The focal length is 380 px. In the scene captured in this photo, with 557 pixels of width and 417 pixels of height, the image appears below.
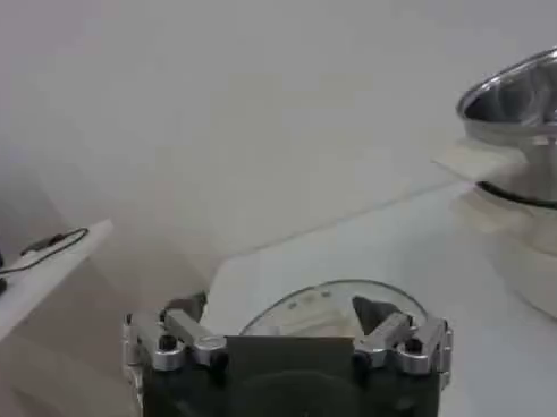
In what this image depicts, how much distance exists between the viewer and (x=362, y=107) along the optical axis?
693mm

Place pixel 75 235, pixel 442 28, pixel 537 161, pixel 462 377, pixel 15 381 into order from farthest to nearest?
pixel 15 381
pixel 75 235
pixel 442 28
pixel 462 377
pixel 537 161

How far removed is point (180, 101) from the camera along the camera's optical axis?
70.5cm

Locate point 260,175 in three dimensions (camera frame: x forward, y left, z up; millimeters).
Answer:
(759, 38, 68)

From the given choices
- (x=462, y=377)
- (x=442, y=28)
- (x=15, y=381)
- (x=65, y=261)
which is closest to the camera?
(x=462, y=377)

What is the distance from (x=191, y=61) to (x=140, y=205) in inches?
12.80

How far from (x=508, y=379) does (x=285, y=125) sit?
0.519 metres

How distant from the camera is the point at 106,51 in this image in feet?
2.211

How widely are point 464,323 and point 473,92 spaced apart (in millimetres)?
265

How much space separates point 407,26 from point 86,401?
1.299 meters

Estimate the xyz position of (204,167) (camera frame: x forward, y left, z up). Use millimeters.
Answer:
(759, 151, 84)

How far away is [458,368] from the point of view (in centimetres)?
39.1

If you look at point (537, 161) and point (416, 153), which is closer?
point (537, 161)

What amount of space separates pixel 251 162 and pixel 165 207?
219mm

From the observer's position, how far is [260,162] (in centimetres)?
74.8

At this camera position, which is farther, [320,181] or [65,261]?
[320,181]

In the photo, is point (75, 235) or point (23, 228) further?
point (23, 228)

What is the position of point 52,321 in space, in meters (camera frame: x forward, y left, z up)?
(0.971, 0.606, -0.303)

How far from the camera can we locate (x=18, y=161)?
777 millimetres

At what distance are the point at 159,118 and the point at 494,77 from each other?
558 mm

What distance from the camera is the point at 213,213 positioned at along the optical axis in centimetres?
80.2

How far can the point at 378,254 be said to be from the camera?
63.0 centimetres

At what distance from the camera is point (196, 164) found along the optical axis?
2.485 feet
